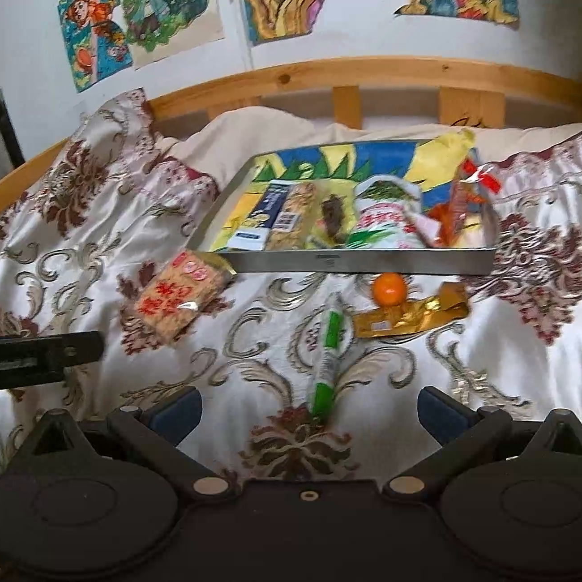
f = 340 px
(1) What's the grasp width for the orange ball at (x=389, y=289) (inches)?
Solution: 1.3 inches
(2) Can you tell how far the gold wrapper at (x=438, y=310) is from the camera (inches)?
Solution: 10.0 inches
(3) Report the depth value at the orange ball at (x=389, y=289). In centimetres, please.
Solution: 28.8 centimetres
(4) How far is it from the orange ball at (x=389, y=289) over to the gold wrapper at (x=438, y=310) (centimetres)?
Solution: 5.1 centimetres
